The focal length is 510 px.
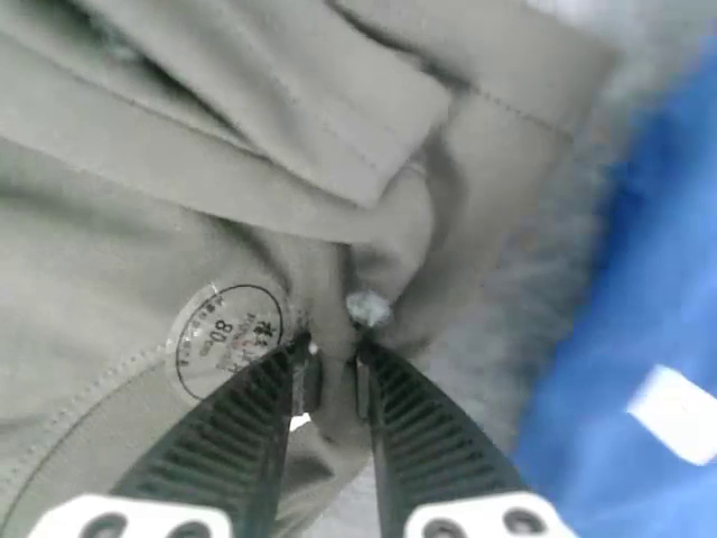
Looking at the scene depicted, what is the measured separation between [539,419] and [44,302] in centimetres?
12.0

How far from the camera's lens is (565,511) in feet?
0.382

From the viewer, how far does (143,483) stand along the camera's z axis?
0.080 m

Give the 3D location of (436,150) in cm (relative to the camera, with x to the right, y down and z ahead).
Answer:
(1.9, -2.6, 11.8)

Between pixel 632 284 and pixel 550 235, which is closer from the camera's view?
pixel 632 284

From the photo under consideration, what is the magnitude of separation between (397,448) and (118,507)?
4.7cm

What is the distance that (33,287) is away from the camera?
120 millimetres

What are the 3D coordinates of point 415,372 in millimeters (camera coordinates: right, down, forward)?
(14, 24, 112)

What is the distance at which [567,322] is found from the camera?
0.135 meters

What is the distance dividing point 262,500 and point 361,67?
89 millimetres

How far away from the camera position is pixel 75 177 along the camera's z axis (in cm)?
11.7

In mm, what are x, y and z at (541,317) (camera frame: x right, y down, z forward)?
(49, 14, 134)

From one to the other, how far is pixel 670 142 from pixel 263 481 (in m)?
0.101

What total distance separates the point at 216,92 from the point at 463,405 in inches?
3.98

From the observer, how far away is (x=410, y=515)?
80mm

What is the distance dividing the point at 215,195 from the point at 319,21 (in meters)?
0.044

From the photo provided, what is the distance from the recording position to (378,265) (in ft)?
0.408

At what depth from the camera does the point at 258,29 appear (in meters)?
0.109

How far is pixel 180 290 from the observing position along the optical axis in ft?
0.409
